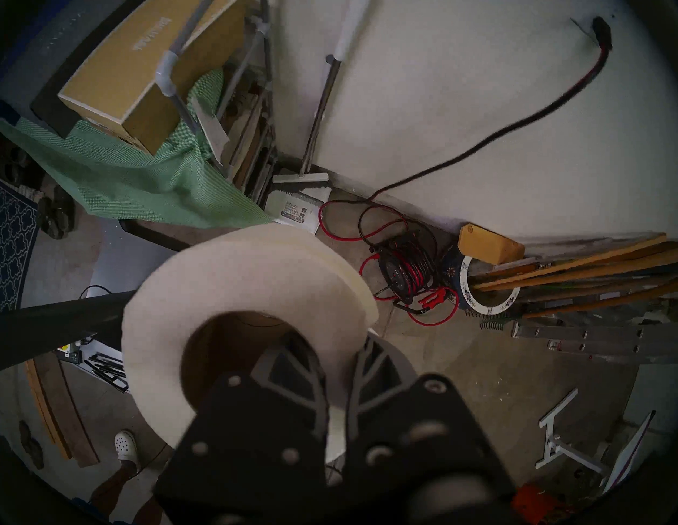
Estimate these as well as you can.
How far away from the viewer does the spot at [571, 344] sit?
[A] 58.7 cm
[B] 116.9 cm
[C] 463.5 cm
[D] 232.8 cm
[B] 116.9 cm

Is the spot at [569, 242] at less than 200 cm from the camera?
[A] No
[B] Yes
[B] Yes

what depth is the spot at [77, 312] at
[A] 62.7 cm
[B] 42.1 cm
[A] 62.7 cm

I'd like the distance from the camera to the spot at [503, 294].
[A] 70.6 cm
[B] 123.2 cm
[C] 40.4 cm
[B] 123.2 cm

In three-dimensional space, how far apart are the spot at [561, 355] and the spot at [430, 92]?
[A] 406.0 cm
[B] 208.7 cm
[B] 208.7 cm

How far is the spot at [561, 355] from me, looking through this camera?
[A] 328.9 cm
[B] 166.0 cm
[B] 166.0 cm

